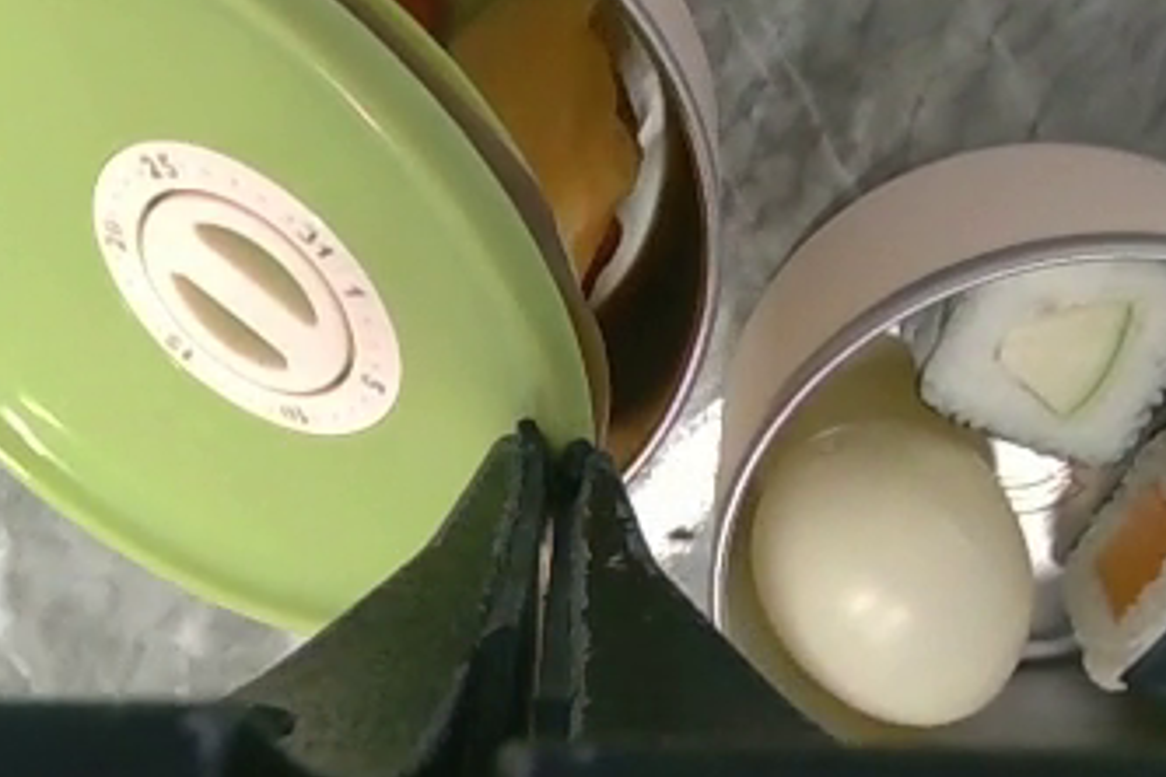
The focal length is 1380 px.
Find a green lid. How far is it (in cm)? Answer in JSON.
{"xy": [152, 211], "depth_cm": 15.1}
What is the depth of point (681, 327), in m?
0.210
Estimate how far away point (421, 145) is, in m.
0.130
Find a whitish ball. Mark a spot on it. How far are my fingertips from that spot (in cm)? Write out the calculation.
Where the fingertips would meet: at (564, 473), depth ≈ 14.9 cm
Whitish ball: at (894, 568), depth ≈ 23.2 cm
Forward = object depth − fingertip depth = 23.2 − 14.9 = 8.3 cm
Right of the fingertips ≈ 5.3 cm
Down from the fingertips ≈ 2.6 cm
Distance = √(forward² + right² + down²) = √(8.3² + 5.3² + 2.6²) = 10.2 cm
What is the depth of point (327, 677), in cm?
8.4
